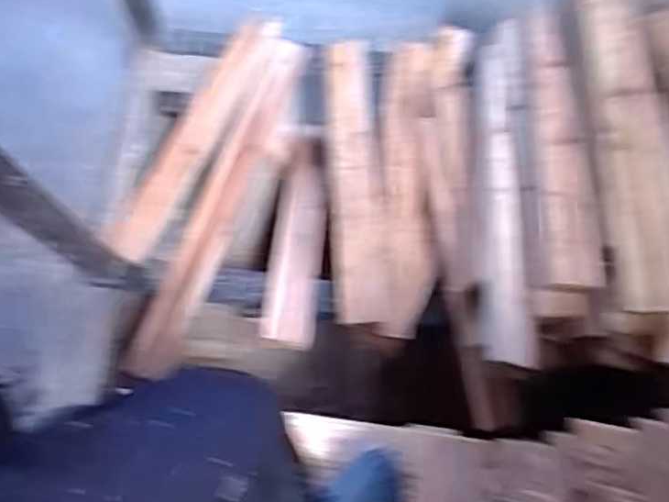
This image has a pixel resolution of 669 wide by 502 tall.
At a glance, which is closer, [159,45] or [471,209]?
[471,209]

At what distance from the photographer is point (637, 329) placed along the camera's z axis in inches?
33.16

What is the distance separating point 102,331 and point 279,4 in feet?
2.503

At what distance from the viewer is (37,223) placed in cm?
73.1

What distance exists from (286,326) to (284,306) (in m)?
0.033

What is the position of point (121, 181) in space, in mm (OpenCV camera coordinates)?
(-358, -117, 1070)

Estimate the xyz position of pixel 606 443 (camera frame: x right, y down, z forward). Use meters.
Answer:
(0.251, 0.177, 0.630)

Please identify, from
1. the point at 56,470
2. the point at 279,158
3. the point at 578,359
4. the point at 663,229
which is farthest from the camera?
the point at 279,158

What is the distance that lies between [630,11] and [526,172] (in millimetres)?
284

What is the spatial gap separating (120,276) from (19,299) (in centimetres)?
29.8

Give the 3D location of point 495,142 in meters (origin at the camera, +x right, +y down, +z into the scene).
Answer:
(0.242, -0.164, 0.985)

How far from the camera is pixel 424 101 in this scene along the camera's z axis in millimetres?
1074

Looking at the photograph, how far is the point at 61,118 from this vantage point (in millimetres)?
1238

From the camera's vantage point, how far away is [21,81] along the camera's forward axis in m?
1.259

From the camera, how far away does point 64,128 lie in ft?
4.053

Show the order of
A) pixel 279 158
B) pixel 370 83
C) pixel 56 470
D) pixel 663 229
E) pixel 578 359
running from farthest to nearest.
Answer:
1. pixel 279 158
2. pixel 370 83
3. pixel 578 359
4. pixel 663 229
5. pixel 56 470

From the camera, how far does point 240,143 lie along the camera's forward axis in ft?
3.565

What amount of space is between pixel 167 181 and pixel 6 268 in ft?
1.323

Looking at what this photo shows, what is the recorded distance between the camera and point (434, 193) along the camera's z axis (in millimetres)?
1031

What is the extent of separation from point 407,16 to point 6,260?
0.922m

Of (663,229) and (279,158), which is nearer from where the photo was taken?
(663,229)

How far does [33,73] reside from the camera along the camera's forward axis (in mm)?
1260

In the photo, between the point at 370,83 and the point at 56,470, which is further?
the point at 370,83
